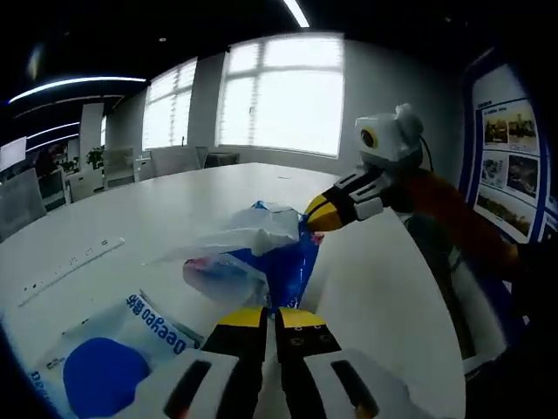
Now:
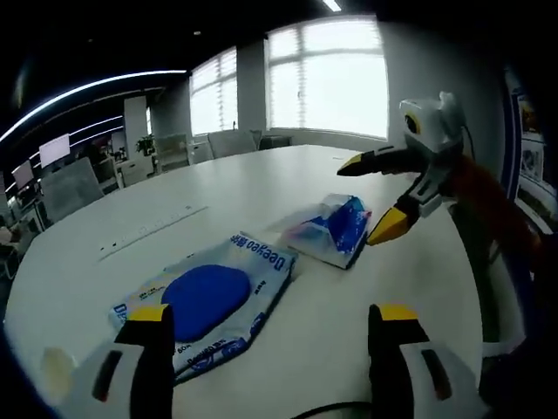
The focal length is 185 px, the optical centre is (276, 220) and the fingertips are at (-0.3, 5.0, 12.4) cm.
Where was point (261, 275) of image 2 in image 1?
[158, 359]
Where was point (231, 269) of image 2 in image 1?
[124, 346]
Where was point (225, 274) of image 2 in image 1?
[118, 353]
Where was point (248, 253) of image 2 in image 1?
[144, 327]
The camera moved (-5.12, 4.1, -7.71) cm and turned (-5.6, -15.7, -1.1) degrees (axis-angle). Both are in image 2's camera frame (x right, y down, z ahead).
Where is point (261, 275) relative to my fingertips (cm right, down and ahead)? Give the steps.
In image 1: (158, 359)
Lens distortion: too large to triangulate
Depth by eye ≈ 20.4 cm
Right of the camera = (x − centre x) × depth ÷ focal length = (261 − 276) × 20.4 ÷ 185 = -1.7 cm
Down from the camera = (y − centre y) × depth ÷ focal length = (275 − 220) × 20.4 ÷ 185 = 6.1 cm
Offset = (right, down, depth) − fingertips = (-1.7, 6.1, 20.4) − (-0.3, 5.0, 12.4) = (-1.4, 1.1, 8.0) cm
Between the fingers? no
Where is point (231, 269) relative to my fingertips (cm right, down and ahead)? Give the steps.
In image 1: (124, 346)
Lens distortion: too large to triangulate
Depth by eye ≈ 20.8 cm
Right of the camera ≈ -5.4 cm
Down from the camera ≈ 5.7 cm
Offset = (right, down, depth) − fingertips = (-5.4, 5.7, 20.8) − (-0.3, 5.0, 12.4) = (-5.1, 0.7, 8.4) cm
Between the fingers? no
